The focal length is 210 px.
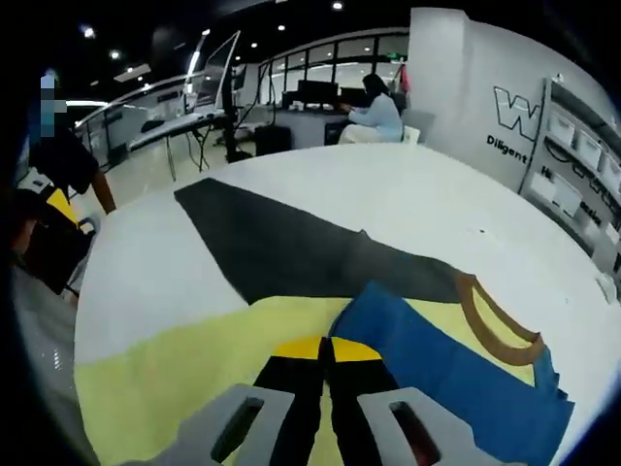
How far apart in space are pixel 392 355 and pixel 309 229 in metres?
0.163

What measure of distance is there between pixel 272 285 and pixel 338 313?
6.1cm

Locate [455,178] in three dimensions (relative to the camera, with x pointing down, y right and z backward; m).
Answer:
(-0.187, 0.386, -0.483)

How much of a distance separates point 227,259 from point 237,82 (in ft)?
9.730

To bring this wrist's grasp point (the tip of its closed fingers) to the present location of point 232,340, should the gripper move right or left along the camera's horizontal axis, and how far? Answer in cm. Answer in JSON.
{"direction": "left", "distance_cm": 7.7}

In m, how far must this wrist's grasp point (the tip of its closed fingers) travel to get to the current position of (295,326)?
0.035

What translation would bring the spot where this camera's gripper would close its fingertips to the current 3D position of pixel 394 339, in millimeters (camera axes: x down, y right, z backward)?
(17, 43, -8)

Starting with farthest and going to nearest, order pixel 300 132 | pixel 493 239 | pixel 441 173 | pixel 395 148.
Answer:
pixel 300 132 > pixel 395 148 > pixel 441 173 > pixel 493 239

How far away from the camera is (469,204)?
348 mm

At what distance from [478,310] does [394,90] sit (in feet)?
8.200

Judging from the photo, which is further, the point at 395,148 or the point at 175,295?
the point at 395,148

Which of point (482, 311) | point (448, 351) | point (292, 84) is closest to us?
point (448, 351)

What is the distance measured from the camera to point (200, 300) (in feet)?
0.504

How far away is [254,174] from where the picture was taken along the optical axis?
37.3cm

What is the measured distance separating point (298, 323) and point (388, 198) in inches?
10.03

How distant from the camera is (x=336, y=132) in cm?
188.3

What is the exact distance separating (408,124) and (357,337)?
2360 mm

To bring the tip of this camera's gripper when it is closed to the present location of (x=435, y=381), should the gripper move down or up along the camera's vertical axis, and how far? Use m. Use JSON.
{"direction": "down", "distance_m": 0.044}

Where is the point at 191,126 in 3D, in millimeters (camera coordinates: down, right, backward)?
(-295, -330, -382)

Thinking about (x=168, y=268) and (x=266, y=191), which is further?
(x=266, y=191)

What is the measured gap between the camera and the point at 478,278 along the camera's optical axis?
0.190m

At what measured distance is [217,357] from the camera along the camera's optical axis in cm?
11.7

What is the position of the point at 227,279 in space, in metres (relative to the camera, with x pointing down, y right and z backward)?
(0.034, -0.087, -0.175)

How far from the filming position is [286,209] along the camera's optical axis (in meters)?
0.273

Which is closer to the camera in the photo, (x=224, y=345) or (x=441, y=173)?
(x=224, y=345)

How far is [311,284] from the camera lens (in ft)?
0.571

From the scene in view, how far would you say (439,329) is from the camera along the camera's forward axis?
0.140 meters
